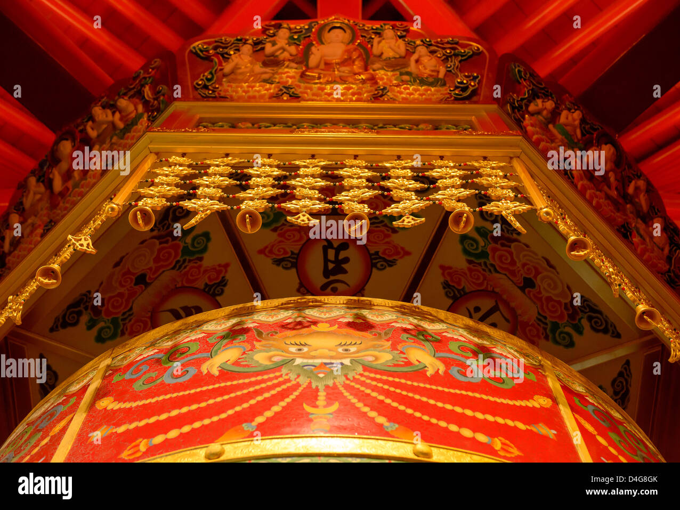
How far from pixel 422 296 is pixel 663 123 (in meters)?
2.06

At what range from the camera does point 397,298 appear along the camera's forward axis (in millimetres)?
3103

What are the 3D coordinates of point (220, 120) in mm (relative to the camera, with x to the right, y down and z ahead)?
(-597, -672, 2888)

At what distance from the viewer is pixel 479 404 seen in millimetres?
1404

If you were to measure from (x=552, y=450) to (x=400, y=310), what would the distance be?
2.49ft

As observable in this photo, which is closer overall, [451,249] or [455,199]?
[455,199]

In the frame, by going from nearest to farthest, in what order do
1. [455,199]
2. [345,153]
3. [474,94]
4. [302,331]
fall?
[302,331], [455,199], [345,153], [474,94]

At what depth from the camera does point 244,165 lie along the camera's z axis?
2.55m

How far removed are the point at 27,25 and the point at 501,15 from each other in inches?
119

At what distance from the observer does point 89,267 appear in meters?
2.61

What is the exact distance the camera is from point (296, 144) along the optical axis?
244 cm

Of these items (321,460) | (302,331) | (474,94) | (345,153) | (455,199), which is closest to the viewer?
(321,460)

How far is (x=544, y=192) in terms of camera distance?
2.22 metres

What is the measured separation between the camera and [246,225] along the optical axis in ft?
6.12

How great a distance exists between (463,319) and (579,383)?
16.3 inches

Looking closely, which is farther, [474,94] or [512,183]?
[474,94]

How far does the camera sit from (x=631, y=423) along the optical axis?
1715mm

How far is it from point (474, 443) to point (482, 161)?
1389 millimetres

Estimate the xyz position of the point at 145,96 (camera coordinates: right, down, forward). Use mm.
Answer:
(-890, -728, 2653)

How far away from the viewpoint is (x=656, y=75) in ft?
9.68

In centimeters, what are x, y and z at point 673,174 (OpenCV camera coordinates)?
(217, -52, 378)

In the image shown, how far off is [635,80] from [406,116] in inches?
48.0
